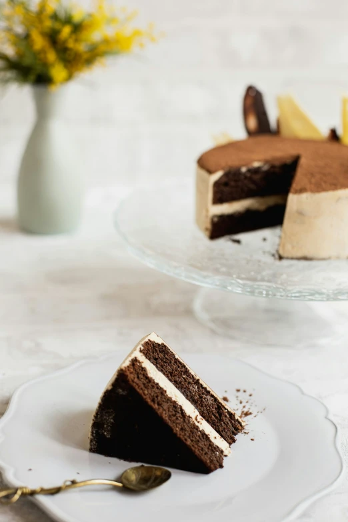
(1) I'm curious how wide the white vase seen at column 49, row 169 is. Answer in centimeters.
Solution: 7.6
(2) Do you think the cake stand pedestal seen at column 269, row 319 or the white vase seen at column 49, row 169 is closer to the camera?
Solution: cake stand pedestal
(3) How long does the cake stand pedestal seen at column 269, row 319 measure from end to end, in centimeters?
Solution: 16.1
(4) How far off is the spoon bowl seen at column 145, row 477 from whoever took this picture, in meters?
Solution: 0.739
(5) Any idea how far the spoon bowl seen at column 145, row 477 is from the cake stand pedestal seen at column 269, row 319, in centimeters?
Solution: 35.1
